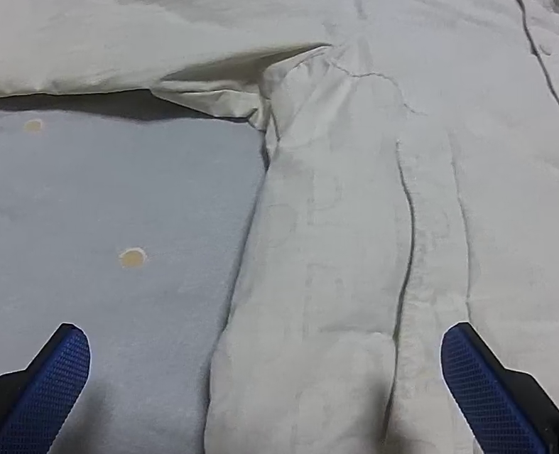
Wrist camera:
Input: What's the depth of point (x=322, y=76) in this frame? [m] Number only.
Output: 0.235
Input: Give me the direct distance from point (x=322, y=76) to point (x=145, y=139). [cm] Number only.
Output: 10.7
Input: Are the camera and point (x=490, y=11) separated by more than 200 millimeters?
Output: yes
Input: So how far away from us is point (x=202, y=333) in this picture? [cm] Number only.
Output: 18.7
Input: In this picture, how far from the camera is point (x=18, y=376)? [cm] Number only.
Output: 8.0
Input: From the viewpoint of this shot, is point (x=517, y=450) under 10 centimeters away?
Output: yes
